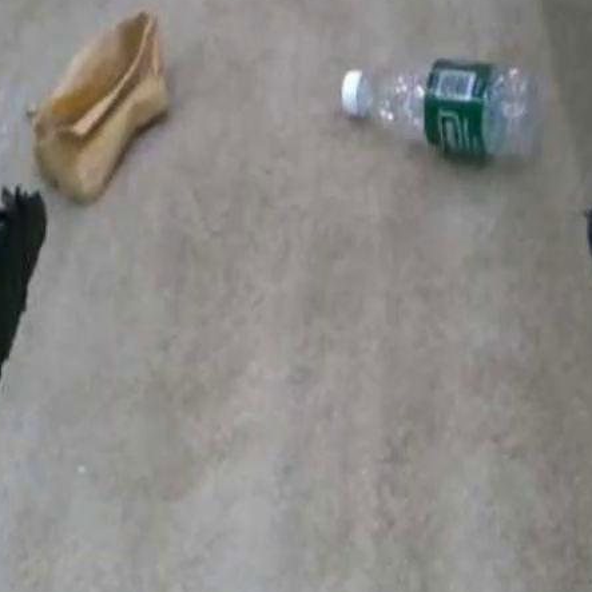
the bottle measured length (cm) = 18.1
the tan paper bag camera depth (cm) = 67.8
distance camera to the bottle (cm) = 54.6
